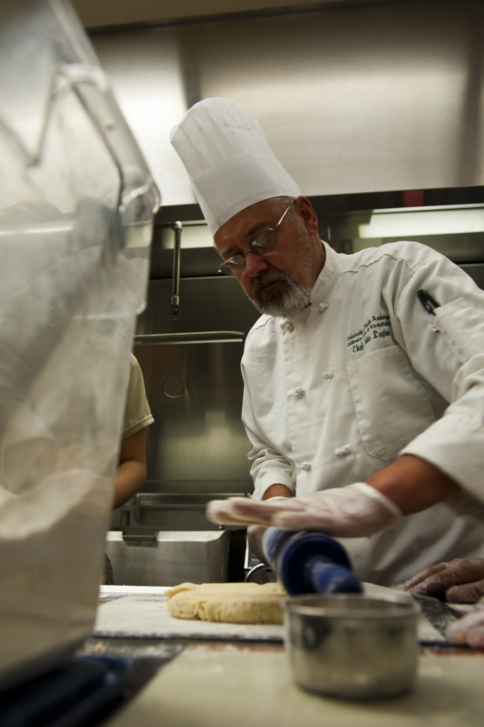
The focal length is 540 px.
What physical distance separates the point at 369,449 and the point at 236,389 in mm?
1442

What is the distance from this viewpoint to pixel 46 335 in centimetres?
50

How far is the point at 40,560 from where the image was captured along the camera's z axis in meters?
0.44

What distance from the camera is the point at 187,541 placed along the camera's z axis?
1.82m

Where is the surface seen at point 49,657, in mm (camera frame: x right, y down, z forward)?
(-158, 243, 442)

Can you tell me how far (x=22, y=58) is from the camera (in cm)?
46

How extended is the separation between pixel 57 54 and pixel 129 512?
2.25 meters

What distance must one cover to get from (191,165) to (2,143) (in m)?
1.20

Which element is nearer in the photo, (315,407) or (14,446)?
(14,446)

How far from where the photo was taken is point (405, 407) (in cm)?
123

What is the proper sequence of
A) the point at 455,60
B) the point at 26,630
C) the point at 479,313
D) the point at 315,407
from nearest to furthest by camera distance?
the point at 26,630 < the point at 479,313 < the point at 315,407 < the point at 455,60

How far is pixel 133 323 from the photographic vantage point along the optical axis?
0.58 metres

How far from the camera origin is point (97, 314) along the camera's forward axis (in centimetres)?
52

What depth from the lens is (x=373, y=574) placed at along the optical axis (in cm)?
121

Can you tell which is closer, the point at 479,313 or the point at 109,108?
the point at 109,108

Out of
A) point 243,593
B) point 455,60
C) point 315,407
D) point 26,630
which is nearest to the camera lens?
point 26,630

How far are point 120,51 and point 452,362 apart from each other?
2099 mm

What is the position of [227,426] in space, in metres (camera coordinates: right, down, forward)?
(-0.07, 0.31, 2.63)

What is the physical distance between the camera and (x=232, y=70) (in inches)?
87.8

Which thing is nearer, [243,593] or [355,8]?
[243,593]

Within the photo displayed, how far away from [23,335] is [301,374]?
3.21ft

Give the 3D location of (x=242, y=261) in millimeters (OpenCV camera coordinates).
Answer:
(1, -279, 1468)

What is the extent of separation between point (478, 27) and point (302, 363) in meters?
1.73
